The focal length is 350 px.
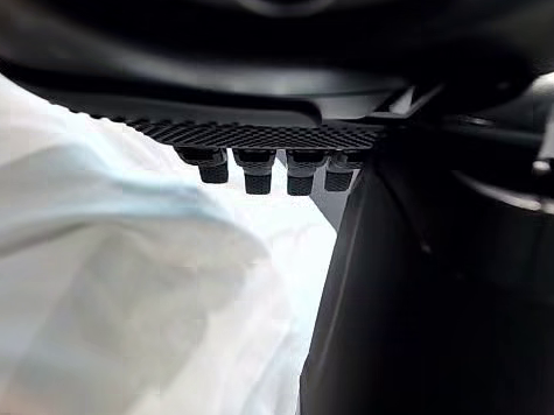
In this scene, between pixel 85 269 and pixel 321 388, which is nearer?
pixel 321 388

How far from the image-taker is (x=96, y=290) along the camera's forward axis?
14.1 cm

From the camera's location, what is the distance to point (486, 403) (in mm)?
46

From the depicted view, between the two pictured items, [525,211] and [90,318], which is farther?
[90,318]

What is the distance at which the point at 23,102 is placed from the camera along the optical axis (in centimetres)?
15.7

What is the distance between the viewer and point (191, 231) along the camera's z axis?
7.40 inches

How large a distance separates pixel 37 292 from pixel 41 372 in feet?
0.09

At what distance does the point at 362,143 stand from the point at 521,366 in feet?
0.16

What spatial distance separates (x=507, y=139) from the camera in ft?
0.17

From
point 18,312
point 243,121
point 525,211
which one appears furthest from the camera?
point 18,312

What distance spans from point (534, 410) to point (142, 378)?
0.14 metres

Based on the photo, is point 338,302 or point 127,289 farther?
point 127,289

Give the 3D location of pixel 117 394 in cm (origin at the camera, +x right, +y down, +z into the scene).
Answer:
(-5.8, 6.8, 12.8)

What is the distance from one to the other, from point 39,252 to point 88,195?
3.4 cm

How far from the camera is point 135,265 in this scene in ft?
0.52

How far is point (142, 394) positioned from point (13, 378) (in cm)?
4.5

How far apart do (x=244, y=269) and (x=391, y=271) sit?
0.16 meters

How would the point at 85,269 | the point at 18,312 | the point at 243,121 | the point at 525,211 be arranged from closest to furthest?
the point at 525,211 → the point at 243,121 → the point at 18,312 → the point at 85,269

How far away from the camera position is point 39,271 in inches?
4.92

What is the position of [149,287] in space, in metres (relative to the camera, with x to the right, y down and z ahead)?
(-0.058, 0.036, 0.159)

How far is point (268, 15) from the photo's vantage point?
0.156 feet

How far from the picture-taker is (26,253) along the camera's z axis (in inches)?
4.89

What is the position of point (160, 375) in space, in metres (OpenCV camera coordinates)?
(-0.048, 0.070, 0.145)
